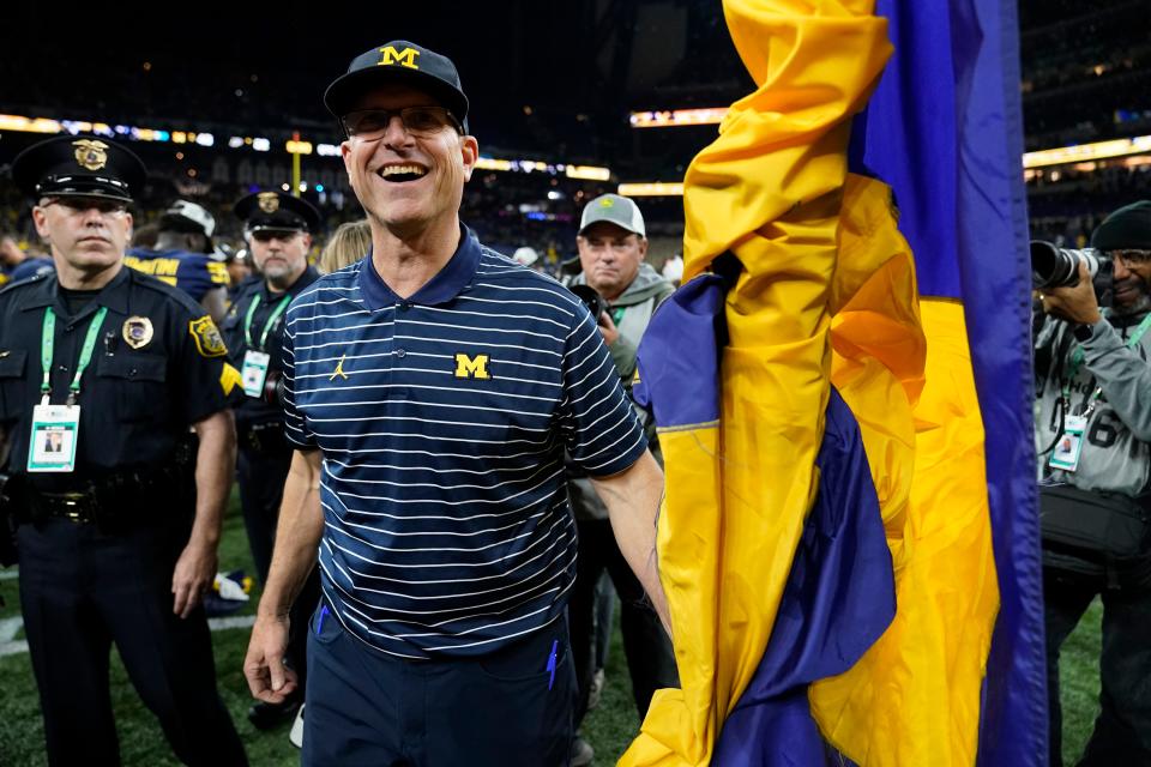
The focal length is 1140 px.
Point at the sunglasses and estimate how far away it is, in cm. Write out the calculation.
Position in the image: (407, 116)
Edge pixels: (341, 124), (456, 119)
Size in the image = √((456 − 341)² + (124 − 119)²) = 115 px
Physical size ≈ 17.3 cm
Distance from the camera = focal length × physical size / size in the image = 1140 × 17.3 / 115 = 171.5 cm
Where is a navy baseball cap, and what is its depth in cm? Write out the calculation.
Position in the image: (401, 72)
Edge pixels: (336, 78), (458, 78)
Size in the image = 458 − 336 = 122 px
Physical size ≈ 18.0 cm
Distance from the camera = focal length × physical size / size in the image = 1140 × 18.0 / 122 = 168.2 cm
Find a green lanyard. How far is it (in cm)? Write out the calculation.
Position in the image: (50, 348)
Edge pixels: (46, 404), (100, 307)
Size in the image = √((100 − 46)² + (404 − 307)²) = 111 px
Physical size ≈ 22.5 cm
Distance from the camera = focal length × physical size / size in the image = 1140 × 22.5 / 111 = 231.1 cm
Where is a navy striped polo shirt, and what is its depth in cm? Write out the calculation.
Position in the image: (450, 446)
Edge pixels: (450, 654), (464, 227)
Size in the image = √((464 − 450)² + (654 − 227)²) = 427 px
Physical size ≈ 63.6 cm
Distance from the camera = focal length × physical size / size in the image = 1140 × 63.6 / 427 = 169.8 cm
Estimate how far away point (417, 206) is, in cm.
167.9
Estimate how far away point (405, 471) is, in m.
1.666
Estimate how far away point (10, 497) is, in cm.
228.2
